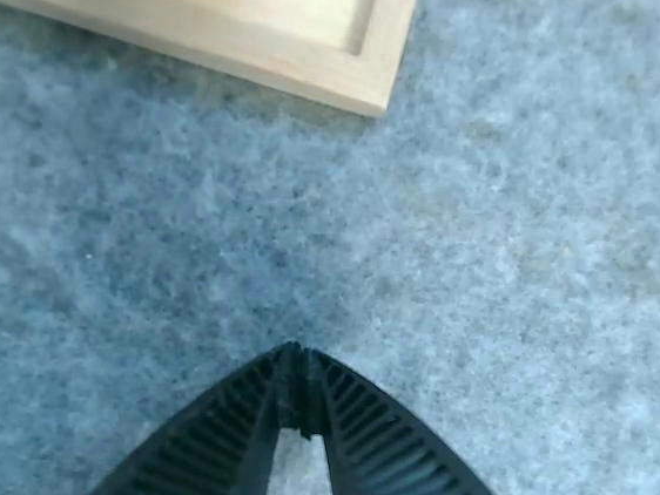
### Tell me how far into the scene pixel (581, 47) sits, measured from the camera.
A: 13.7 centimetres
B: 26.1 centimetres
A

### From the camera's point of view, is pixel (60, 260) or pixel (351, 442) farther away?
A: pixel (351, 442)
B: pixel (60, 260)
B

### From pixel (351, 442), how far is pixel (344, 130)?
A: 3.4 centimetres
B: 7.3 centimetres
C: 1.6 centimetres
B

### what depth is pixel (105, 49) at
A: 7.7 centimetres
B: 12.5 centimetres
B

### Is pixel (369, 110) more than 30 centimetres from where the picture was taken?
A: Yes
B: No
B

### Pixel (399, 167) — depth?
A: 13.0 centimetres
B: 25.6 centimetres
A

